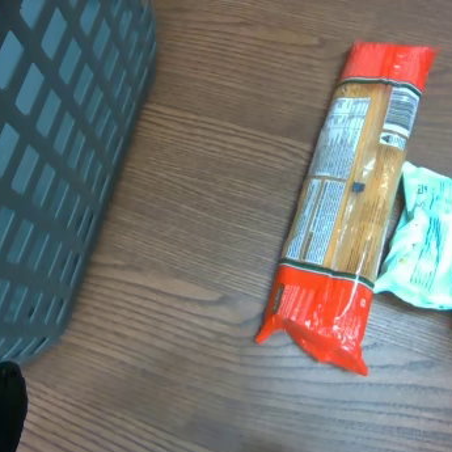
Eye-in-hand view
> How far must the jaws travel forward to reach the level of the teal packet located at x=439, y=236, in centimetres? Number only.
23.7
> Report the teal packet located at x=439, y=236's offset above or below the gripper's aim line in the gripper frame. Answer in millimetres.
down by 78
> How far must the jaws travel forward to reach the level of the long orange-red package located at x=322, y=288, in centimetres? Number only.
20.7
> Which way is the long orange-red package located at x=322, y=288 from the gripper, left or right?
right
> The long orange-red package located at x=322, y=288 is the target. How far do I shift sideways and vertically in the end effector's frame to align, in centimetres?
right by 6.3 and down by 10.9
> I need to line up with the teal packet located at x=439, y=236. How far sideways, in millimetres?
right by 159
